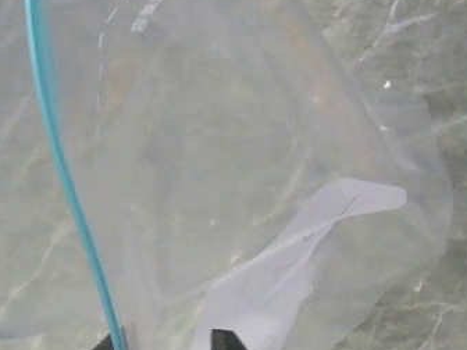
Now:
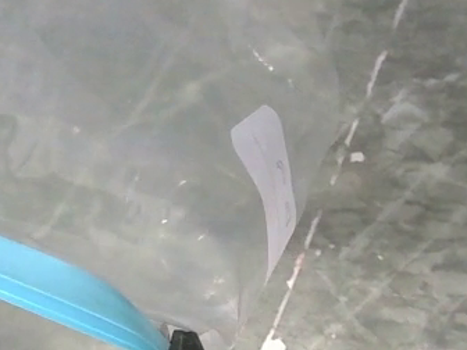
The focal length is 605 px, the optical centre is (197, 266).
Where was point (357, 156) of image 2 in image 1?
out of view
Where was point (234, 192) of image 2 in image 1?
[406, 277]
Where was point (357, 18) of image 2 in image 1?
out of view
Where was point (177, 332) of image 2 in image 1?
on the gripper
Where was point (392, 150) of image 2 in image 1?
out of view
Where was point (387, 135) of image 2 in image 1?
out of view
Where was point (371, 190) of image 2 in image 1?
out of view
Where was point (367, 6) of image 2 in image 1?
out of view
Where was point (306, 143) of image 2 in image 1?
out of view
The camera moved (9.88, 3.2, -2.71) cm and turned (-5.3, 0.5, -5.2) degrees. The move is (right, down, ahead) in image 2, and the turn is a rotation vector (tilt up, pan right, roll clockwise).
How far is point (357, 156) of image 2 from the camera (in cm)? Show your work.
Same point in image 1: out of view, so can't triangulate
Estimated depth ≈ 35.5 cm
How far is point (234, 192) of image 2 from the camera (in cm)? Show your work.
Same point in image 1: (406, 277)
Lens distortion: small
With the camera's turn undone = (406, 277) rotated by (5.3, -0.5, 5.2) degrees = (401, 240)
Parallax in x = 401 − 234 = 167 px
Pixels from centre = 401 − 197 = 204 px
Depth = (focal length × move right − pixels from centre × move ahead) ÷ parallax = (605 × 9.88 − 204 × (-2.71)) ÷ 167 = (5977.4 − (-552.84)) ÷ 167 = 6530.24 ÷ 167 = 39.1 cm
